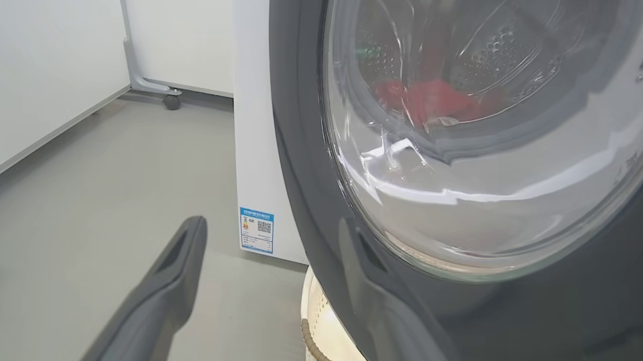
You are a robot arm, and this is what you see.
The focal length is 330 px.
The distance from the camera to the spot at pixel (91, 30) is 85.4 cm.
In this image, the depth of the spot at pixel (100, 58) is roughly 90.7 cm.
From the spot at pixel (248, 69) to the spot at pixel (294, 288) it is 35.8 cm.
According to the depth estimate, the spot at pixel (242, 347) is 45.7 cm from the camera.
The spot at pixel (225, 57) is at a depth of 99.4 cm.
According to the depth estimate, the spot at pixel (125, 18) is 97.3 cm from the camera.
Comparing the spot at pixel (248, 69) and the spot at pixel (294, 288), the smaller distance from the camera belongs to the spot at pixel (248, 69).
